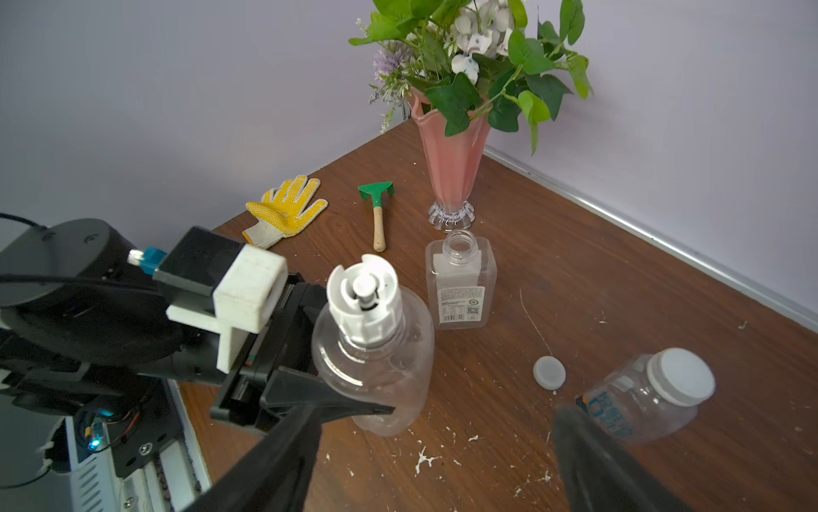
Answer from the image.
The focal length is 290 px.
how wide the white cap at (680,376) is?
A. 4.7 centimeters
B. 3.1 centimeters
A
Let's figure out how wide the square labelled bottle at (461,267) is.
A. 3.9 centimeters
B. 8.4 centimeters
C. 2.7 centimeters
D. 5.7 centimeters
B
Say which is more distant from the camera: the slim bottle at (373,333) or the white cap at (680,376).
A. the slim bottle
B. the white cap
B
